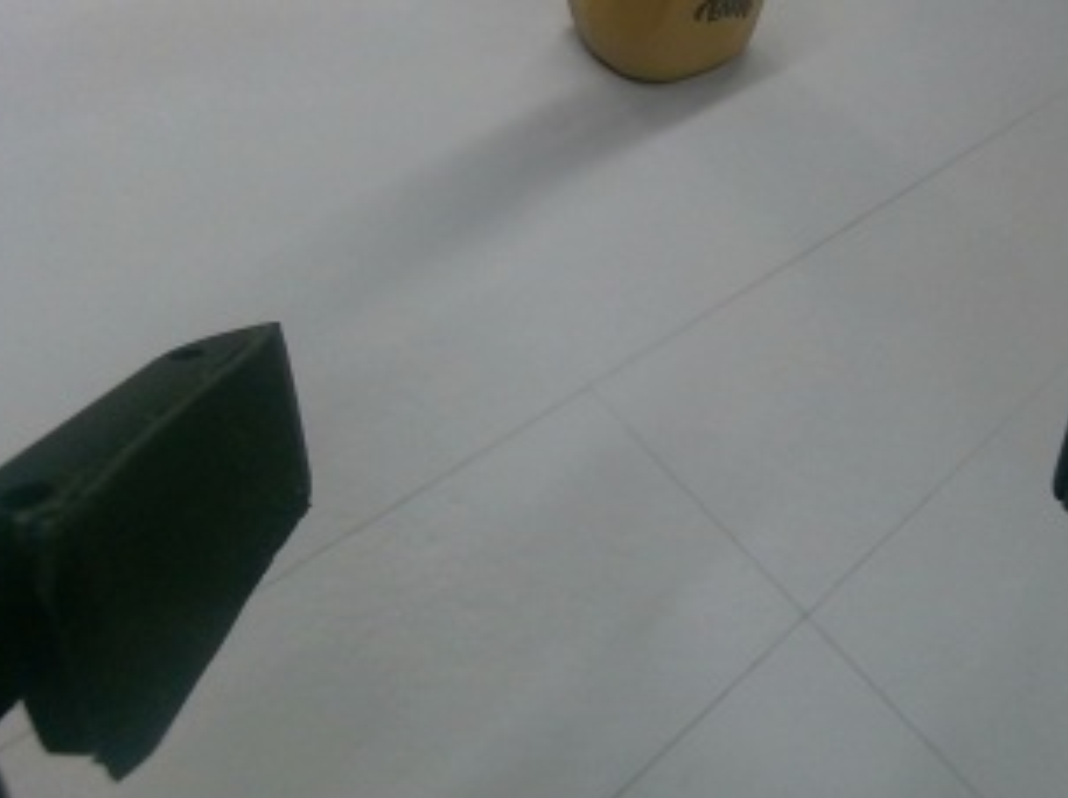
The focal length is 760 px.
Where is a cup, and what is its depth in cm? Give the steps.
Pixel: (663, 33)
Edge pixels: (583, 42), (747, 42)
Size in the image = 747 − 583 = 164 px
True size ≈ 7.2 cm
Distance = focal length × true size ÷ size in the image = 760 × 7.2 ÷ 164 = 33.4 cm
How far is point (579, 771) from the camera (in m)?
0.175
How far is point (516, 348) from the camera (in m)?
0.241
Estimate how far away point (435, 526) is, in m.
0.204
